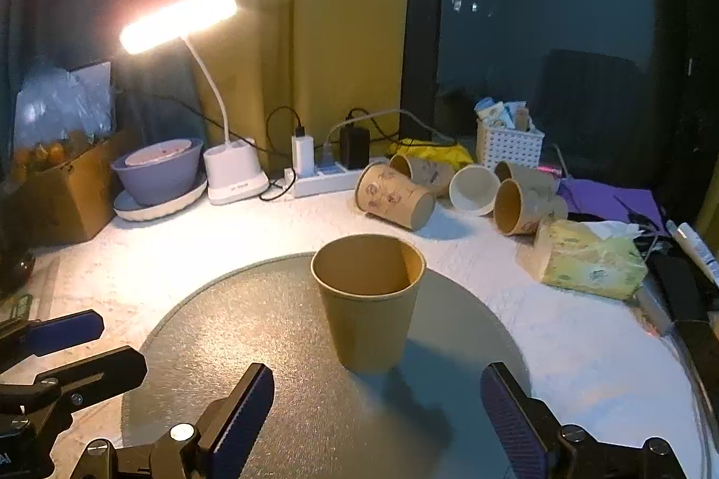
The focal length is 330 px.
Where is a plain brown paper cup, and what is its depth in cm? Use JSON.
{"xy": [368, 305], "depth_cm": 17.7}
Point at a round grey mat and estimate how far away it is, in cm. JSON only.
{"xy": [285, 409], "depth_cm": 20.0}
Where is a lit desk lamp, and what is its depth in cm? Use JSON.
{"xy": [179, 29], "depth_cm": 25.7}
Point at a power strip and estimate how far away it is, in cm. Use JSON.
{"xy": [328, 178], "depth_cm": 48.8}
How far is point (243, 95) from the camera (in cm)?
43.4
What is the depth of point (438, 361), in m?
0.24
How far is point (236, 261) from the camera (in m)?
0.34
